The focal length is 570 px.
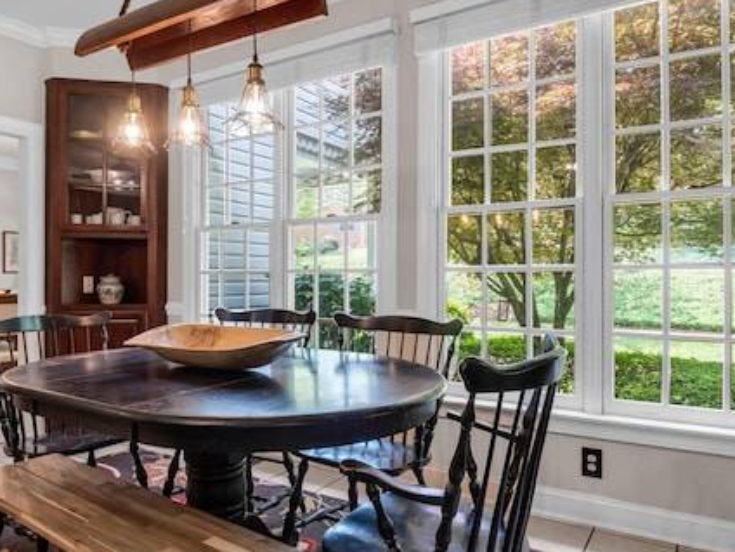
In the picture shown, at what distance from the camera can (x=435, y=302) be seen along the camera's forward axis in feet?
10.6

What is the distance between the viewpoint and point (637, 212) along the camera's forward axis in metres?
2.75

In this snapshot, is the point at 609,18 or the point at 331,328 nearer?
the point at 609,18

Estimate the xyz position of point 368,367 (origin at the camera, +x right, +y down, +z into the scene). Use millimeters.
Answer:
(1, 342, 2166)

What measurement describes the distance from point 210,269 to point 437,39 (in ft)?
7.54

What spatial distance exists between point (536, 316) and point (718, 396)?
0.85 m

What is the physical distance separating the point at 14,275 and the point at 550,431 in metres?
8.92

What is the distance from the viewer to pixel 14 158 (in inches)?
336

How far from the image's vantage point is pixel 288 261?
12.6 ft

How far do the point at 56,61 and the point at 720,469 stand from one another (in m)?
4.91

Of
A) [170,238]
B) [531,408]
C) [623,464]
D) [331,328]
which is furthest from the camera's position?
[170,238]

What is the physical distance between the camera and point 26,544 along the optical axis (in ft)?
8.27

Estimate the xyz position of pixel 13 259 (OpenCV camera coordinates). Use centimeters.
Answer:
(-564, -26, 894)

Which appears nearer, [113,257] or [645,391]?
[645,391]

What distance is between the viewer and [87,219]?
4415 mm

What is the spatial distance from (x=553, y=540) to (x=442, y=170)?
1922 mm

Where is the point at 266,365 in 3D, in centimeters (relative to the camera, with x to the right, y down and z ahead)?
(-38, 33, 211)

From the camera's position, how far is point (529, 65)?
2991 millimetres

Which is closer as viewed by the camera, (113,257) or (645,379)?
(645,379)

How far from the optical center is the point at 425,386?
1.79 meters

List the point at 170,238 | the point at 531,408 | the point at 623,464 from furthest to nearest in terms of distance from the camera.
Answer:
1. the point at 170,238
2. the point at 623,464
3. the point at 531,408

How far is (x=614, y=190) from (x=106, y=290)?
3.69 meters

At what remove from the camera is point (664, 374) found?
2.69 metres
